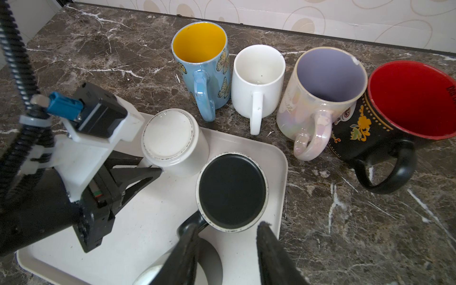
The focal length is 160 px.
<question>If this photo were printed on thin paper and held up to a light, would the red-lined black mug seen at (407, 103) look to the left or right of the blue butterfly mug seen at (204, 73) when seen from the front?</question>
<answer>Right</answer>
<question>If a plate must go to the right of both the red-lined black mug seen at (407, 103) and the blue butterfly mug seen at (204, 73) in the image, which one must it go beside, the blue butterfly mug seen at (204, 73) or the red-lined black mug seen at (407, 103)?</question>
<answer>The red-lined black mug</answer>
